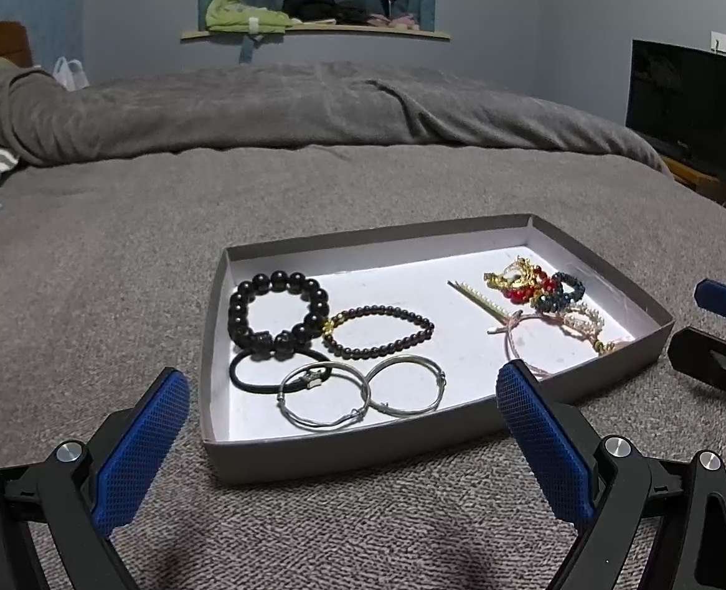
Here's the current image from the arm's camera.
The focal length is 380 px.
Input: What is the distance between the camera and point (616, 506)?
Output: Close to 5.1 centimetres.
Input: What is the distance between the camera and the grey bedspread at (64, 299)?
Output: Close to 26.4 centimetres.
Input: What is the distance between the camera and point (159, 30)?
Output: Close to 156.4 centimetres.
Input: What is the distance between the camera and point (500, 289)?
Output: Close to 29.8 centimetres.
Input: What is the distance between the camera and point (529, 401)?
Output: Close to 9.2 centimetres.
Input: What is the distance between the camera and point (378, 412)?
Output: Close to 20.0 centimetres.
